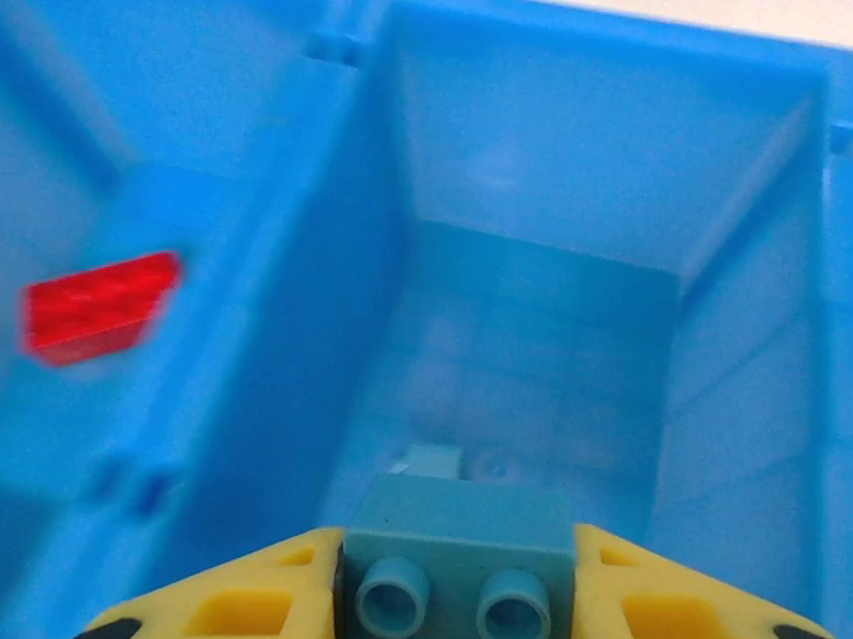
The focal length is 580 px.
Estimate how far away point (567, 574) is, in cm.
7.4
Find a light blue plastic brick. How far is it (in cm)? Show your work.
Location: (458, 566)
Edges: (345, 590), (572, 590)
Size in the image = 572 - 345 = 227 px
Actual size ≈ 2.9 cm
Depth = focal length · actual size / size in the image = 580 · 2.9 / 227 = 7.4 cm
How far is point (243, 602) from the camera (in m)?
0.07
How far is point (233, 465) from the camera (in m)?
0.14
